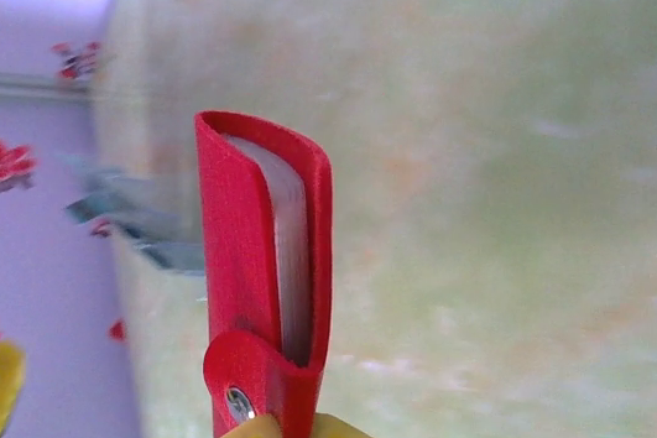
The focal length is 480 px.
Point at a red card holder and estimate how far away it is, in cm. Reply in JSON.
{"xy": [235, 248], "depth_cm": 10.5}
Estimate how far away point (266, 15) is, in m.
0.308
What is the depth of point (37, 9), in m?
0.615
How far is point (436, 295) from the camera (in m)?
0.215
